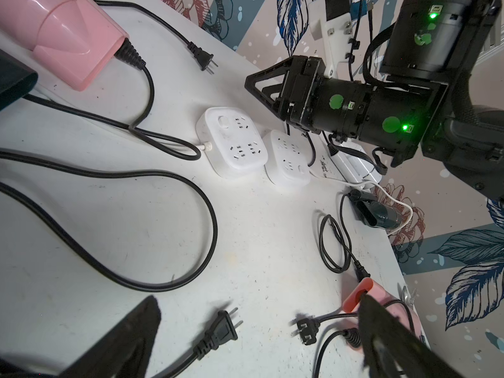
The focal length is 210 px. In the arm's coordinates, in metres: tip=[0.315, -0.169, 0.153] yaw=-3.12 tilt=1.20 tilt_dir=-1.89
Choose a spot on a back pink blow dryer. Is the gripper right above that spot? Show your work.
Back pink blow dryer: at (70, 33)
Going straight down, the gripper lands at: (148, 322)
Error right in the picture ≈ -0.139 m
Error up in the picture ≈ 0.196 m
Picture right, in the arm's axes = (cos(yaw), sin(yaw)) = (cos(-3.12), sin(-3.12)) = (-1.000, -0.022)
Picture up, in the arm's axes = (-sin(yaw), cos(yaw)) = (0.022, -1.000)
Move = error right × picture right + error up × picture up = -0.139 × (-1.000, -0.022) + 0.196 × (0.022, -1.000) = (0.143, -0.193) m
New position = tip + move = (0.315, -0.169) + (0.143, -0.193) = (0.458, -0.362) m
Distance to move = √(0.143² + (-0.193)²) = 0.240 m
Lined up (within 0.02 m)? 0.240 ≥ 0.02, so no
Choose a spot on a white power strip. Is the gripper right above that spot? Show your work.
White power strip: at (225, 128)
Going straight down, the gripper lands at: (148, 322)
Error right in the picture ≈ 0.032 m
Error up in the picture ≈ 0.219 m
Picture right, in the arm's axes = (cos(yaw), sin(yaw)) = (cos(-3.12), sin(-3.12)) = (-1.000, -0.022)
Picture up, in the arm's axes = (-sin(yaw), cos(yaw)) = (0.022, -1.000)
Move = error right × picture right + error up × picture up = 0.032 × (-1.000, -0.022) + 0.219 × (0.022, -1.000) = (-0.027, -0.220) m
New position = tip + move = (0.315, -0.169) + (-0.027, -0.220) = (0.288, -0.389) m
Distance to move = √((-0.027)² + (-0.220)²) = 0.222 m
Lined up (within 0.02 m)? 0.222 ≥ 0.02, so no
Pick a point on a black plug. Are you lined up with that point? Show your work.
Black plug: at (307, 324)
Going straight down, the gripper lands at: (148, 322)
Error right in the picture ≈ 0.198 m
Error up in the picture ≈ 0.004 m
Picture right, in the arm's axes = (cos(yaw), sin(yaw)) = (cos(-3.12), sin(-3.12)) = (-1.000, -0.022)
Picture up, in the arm's axes = (-sin(yaw), cos(yaw)) = (0.022, -1.000)
Move = error right × picture right + error up × picture up = 0.198 × (-1.000, -0.022) + 0.004 × (0.022, -1.000) = (-0.198, -0.008) m
New position = tip + move = (0.315, -0.169) + (-0.198, -0.008) = (0.117, -0.177) m
Distance to move = √((-0.198)² + (-0.008)²) = 0.198 m
Lined up (within 0.02 m)? 0.198 ≥ 0.02, so no
